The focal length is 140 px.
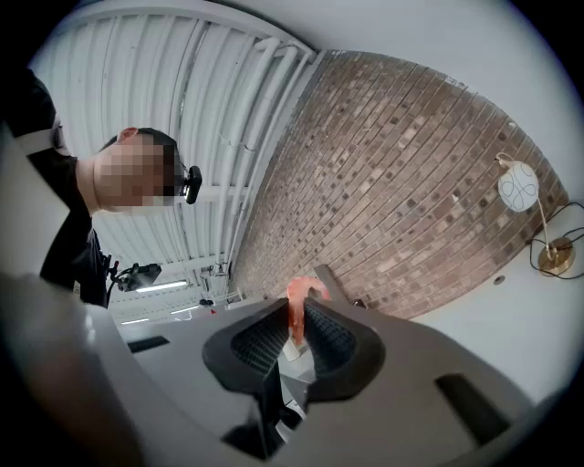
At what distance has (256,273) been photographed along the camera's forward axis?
2.03 metres

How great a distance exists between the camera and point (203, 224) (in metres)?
2.14

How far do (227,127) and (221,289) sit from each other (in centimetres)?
426.6

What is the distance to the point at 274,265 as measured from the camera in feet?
5.23

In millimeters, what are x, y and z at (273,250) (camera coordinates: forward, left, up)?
(1563, 243, -212)

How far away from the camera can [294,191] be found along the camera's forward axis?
1.18 m

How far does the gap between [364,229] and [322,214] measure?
32.4cm

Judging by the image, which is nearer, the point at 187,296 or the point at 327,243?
the point at 327,243

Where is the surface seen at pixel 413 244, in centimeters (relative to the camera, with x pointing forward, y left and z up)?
(54.7, -58.1, -6.3)

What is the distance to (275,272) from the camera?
159.0 centimetres

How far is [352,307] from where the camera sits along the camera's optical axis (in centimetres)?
8.5

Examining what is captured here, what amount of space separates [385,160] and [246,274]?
2.55m

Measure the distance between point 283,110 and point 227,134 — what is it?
0.67 meters

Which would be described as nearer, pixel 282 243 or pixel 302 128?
pixel 302 128

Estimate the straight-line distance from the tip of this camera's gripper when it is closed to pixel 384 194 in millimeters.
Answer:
755

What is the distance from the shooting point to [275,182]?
1.40m

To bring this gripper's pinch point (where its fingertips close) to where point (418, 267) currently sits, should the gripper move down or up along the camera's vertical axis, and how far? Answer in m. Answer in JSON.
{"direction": "down", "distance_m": 0.123}

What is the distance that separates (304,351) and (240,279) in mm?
2205

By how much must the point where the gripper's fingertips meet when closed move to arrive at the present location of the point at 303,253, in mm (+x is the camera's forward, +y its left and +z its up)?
(1070, -84, -130)

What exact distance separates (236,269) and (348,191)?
2.91 meters

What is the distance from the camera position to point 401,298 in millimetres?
596

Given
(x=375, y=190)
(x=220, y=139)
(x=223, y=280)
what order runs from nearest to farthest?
(x=375, y=190)
(x=220, y=139)
(x=223, y=280)

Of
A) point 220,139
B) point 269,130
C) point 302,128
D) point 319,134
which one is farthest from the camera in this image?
point 220,139

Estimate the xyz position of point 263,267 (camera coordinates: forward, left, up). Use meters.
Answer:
(1.826, 0.426, -0.490)

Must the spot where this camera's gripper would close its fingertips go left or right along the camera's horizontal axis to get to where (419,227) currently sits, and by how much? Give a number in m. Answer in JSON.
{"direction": "right", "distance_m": 0.597}

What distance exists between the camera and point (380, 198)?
0.66m
